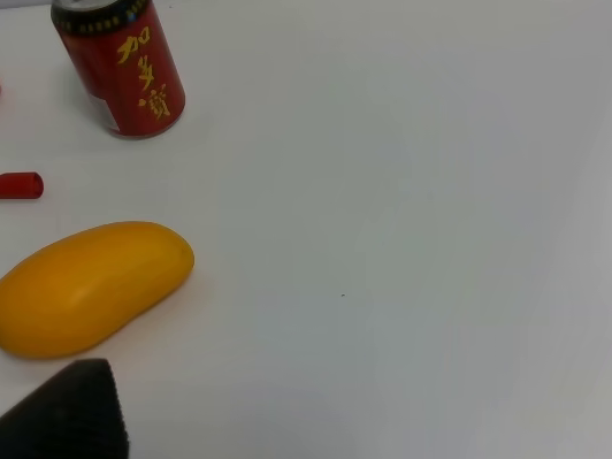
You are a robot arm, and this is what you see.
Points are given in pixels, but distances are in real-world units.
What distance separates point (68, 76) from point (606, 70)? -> roughly 40.6 centimeters
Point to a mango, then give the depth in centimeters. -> (84, 289), 37.2 centimeters
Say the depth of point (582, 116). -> roughly 46.3 centimeters
